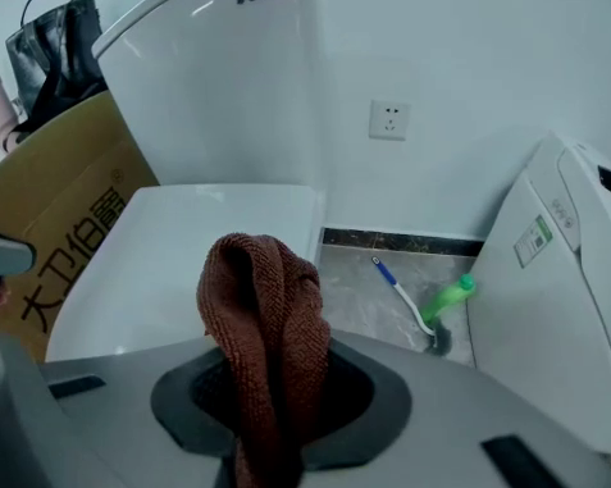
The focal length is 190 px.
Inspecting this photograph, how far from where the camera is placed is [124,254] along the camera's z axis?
0.220 metres

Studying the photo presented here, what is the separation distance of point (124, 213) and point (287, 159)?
315 millimetres

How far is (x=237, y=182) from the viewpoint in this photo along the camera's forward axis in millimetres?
298

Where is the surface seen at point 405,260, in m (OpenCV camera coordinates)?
(0.356, 0.063, 0.660)

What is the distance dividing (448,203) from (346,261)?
1.230 ft

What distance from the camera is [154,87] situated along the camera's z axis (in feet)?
0.580

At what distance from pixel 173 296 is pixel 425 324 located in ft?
2.007

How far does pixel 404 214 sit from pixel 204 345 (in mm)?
607

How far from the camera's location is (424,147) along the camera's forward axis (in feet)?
1.279

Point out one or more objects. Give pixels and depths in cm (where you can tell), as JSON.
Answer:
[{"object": "black bag", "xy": [63, 50]}, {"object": "brown cloth", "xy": [268, 338], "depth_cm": 7.8}, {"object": "green-handled toilet brush", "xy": [441, 305], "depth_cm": 43.5}]

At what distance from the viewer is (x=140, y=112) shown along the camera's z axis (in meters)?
0.208

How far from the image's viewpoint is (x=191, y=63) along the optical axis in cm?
15.4

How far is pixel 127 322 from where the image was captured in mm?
170

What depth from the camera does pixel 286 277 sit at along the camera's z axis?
0.296 ft

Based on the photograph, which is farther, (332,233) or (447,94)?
(332,233)

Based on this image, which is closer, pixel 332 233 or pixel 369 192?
pixel 369 192

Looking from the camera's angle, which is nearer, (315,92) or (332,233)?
(315,92)

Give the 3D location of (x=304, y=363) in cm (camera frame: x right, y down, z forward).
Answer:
(0.0, 4.8, 7.3)
